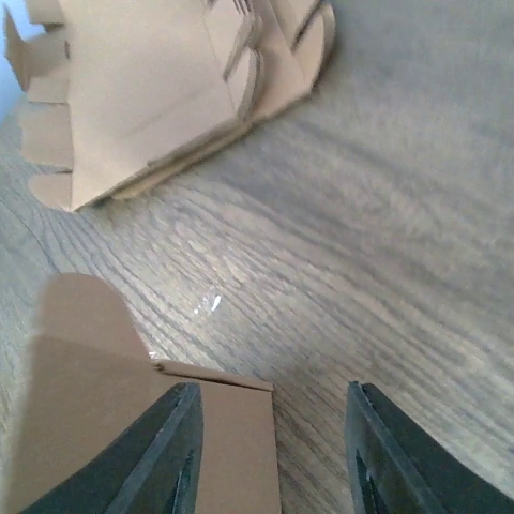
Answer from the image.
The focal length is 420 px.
Prompt: After mirroring the image top-to-bottom, is the paper box at <148, 85> on the left or right side?
(A) right
(B) left
Response: B

Prompt: If a grasp were aimed at the exact centre of this view, on which side of the gripper would the paper box at <148, 85> be, right or left?
(A) left
(B) right
Response: A

Prompt: Does the small brown cardboard box at <95, 379> appear somewhere other than left of the photo's centre?
(A) yes
(B) no
Response: B

